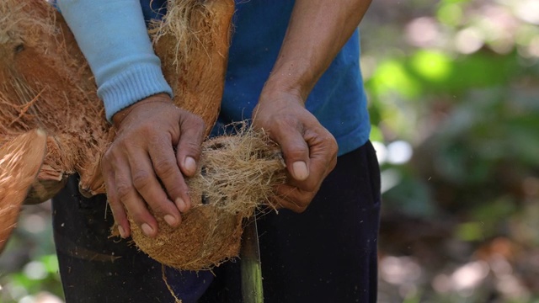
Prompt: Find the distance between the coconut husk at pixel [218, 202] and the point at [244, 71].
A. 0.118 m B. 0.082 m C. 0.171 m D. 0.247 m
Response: D

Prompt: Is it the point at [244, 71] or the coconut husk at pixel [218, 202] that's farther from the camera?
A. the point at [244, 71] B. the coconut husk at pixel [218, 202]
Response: A

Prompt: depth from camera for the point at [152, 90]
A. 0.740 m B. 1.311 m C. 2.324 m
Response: B

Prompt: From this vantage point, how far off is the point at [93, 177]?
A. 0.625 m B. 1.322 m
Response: B

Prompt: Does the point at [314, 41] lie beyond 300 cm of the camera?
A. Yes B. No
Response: B

